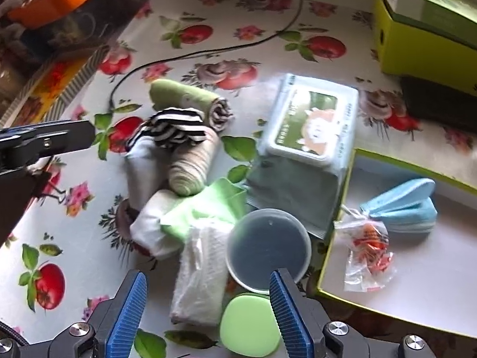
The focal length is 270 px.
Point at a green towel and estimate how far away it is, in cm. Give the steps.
Position in the image: (222, 201)
Edge pixels: (169, 234), (245, 190)
Apparent size = √((245 − 169)² + (234 − 190)²) = 88 px
Physical size ≈ 8.4 cm
Depth = focal length × physical size / apparent size = 270 × 8.4 / 88 = 25.8 cm
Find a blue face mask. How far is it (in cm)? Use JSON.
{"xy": [405, 208], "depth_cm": 21.5}
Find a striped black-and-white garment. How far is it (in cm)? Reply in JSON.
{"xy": [173, 127], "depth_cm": 26.3}
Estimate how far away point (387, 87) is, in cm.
30.3
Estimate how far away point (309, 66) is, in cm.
35.3
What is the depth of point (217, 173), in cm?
32.3
